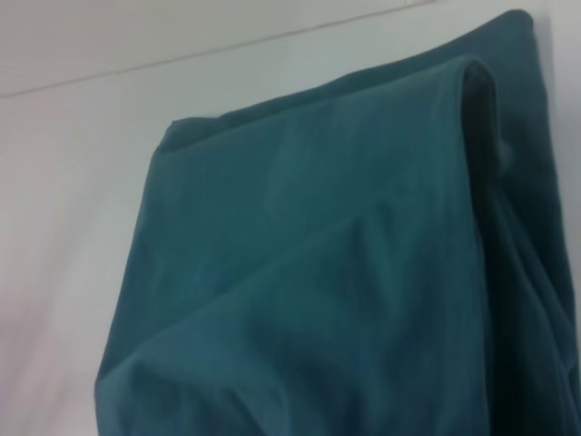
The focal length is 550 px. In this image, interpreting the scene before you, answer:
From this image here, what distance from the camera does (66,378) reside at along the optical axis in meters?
0.382

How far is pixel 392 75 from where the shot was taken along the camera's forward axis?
1.099 feet

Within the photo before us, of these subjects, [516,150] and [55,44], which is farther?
[55,44]

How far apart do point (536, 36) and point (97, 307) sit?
1.077 feet

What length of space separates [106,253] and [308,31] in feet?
0.724

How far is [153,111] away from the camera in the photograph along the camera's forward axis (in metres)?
0.460

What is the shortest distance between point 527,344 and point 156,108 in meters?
0.344

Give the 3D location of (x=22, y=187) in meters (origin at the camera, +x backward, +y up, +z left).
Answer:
(-0.526, 0.031, 0.259)

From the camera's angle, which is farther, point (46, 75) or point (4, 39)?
point (4, 39)

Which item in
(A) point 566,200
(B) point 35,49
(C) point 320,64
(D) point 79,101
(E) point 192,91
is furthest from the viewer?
(B) point 35,49

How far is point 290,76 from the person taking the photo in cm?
38.5

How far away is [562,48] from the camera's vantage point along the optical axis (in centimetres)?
28.3

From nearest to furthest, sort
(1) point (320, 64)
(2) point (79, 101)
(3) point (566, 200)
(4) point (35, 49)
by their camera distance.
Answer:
(3) point (566, 200)
(1) point (320, 64)
(2) point (79, 101)
(4) point (35, 49)

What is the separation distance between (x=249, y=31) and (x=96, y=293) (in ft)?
0.756

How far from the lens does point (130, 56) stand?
1.693ft

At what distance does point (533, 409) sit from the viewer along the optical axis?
0.723ft

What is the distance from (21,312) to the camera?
1.460 ft

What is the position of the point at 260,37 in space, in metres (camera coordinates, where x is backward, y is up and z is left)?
(-0.423, 0.139, 0.027)

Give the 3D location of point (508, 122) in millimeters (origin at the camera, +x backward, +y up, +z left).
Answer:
(-280, 49, -108)

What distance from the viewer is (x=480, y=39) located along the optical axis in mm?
310

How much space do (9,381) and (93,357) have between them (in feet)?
0.303

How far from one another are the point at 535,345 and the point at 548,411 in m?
0.026

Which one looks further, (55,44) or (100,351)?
(55,44)
